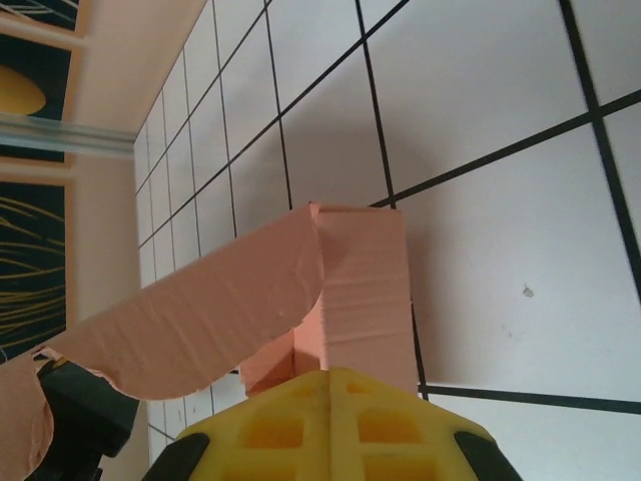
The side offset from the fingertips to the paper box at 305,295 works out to 8 mm left.
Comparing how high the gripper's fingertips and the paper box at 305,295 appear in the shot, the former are lower.
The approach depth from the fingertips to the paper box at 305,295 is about 55 mm.
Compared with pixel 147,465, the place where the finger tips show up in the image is higher.
